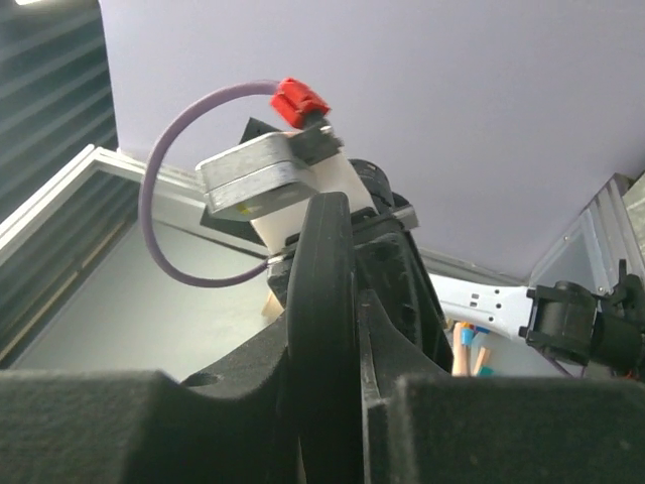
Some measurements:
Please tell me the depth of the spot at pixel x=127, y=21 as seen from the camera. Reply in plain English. The z-distance from the camera to the spot at pixel x=127, y=21 is 28.2 in.
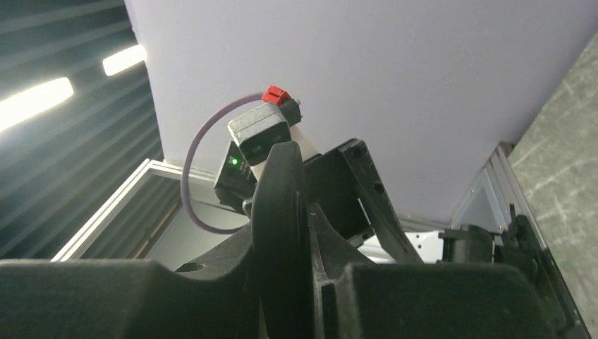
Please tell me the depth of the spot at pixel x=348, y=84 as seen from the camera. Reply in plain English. The z-distance from the camera to the spot at pixel x=348, y=84 is 26.4 in.
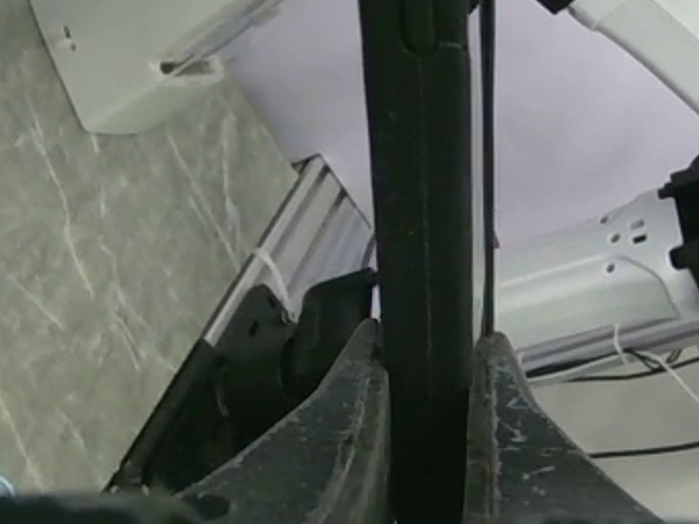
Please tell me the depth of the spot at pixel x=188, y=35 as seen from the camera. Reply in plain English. The z-distance from the camera to the spot at pixel x=188, y=35 is 23.0 in.
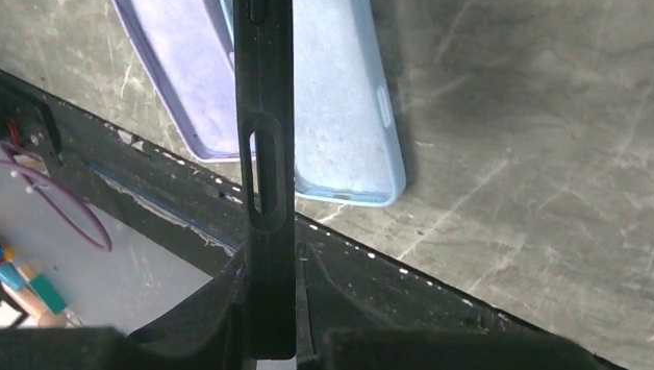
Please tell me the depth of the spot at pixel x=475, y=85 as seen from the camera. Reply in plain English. The z-distance from the camera to the spot at pixel x=475, y=85 is 7.4 in.
